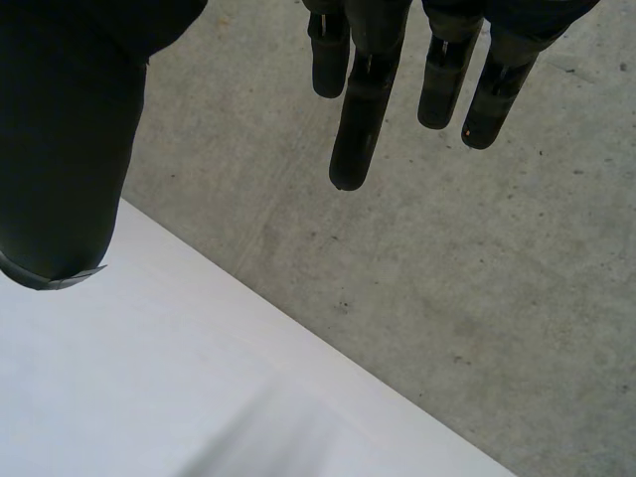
please estimate depth for point x=249, y=161
28.6 in

Could you estimate how far point x=455, y=113 is from the camera?
24.1 in

Estimate depth: the wall at x=447, y=288.
25.0 in

What depth does the camera see point x=436, y=339 at?
25.3 in

From the camera's point of view, is point x=485, y=221 or point x=250, y=137 farther away?
point x=250, y=137

Which object, point x=182, y=185 or point x=456, y=463, has more distance to the camera?
point x=182, y=185

Give an estimate of the distance between point x=182, y=185 and the wall at x=447, y=288.
20.9 in

